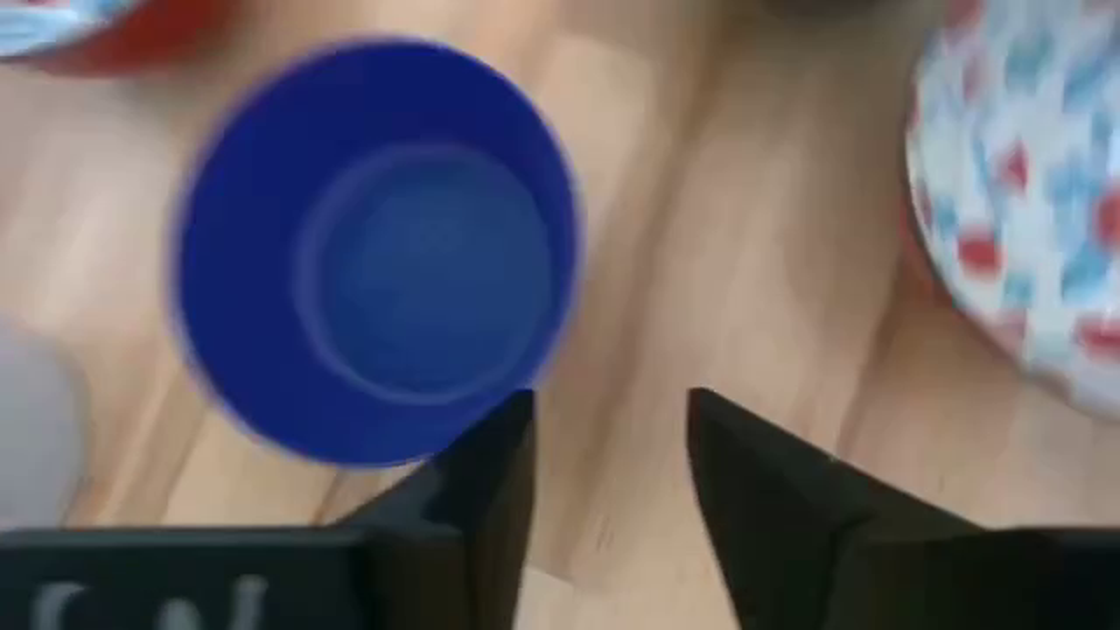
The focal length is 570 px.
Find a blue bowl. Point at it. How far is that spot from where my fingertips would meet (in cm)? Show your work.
Where the fingertips would meet: at (617, 419), depth ≈ 11.0 cm
Blue bowl: at (378, 254), depth ≈ 19.9 cm
Forward = object depth - fingertip depth = 19.9 - 11.0 = 8.9 cm
Right of the fingertips ≈ -7.5 cm
Down from the fingertips ≈ -4.2 cm
Distance = √(forward² + right² + down²) = √(8.9² + (-7.5)² + (-4.2)²) = 12.4 cm
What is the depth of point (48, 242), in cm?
21.7
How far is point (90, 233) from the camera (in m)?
0.215
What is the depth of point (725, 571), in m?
0.089
